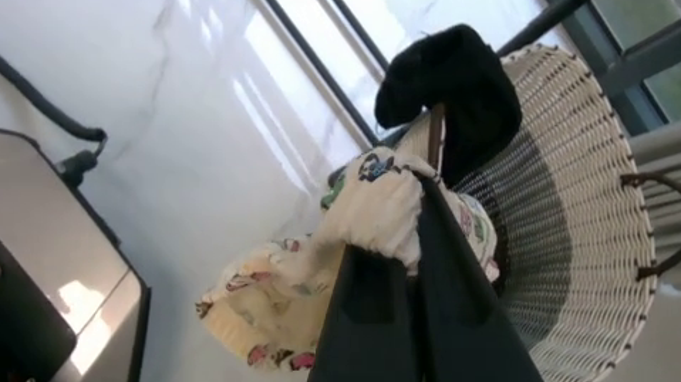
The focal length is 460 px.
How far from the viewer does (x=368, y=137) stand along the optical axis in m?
1.01

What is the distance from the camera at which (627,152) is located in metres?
0.64

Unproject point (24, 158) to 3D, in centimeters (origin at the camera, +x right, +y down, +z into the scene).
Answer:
(-37.9, -3.9, 56.3)

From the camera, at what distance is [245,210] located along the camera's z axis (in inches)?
35.24

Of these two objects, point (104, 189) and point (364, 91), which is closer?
point (104, 189)

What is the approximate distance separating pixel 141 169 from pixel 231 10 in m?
0.39

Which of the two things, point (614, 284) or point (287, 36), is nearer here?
point (614, 284)

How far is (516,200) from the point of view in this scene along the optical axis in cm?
84.5

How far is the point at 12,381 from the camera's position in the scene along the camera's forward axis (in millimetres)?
561

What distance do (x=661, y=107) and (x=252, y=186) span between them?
1.15 metres

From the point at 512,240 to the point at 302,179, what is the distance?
43.3cm

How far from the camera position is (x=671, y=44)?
1041mm

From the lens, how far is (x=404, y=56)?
0.58 metres

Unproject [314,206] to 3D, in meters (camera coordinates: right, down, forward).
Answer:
(-0.051, 0.032, 0.949)

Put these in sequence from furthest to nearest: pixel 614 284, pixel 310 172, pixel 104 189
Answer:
pixel 310 172
pixel 104 189
pixel 614 284

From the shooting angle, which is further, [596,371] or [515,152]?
[515,152]

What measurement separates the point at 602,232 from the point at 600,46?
0.84 m

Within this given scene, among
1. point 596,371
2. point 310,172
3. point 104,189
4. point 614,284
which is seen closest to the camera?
point 596,371

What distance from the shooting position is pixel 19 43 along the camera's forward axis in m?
0.81

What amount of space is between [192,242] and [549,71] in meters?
0.67

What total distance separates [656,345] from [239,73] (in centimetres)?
127.5

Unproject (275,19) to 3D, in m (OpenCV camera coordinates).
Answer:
(-0.140, -0.374, 1.005)

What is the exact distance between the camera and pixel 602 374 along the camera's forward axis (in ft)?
1.76
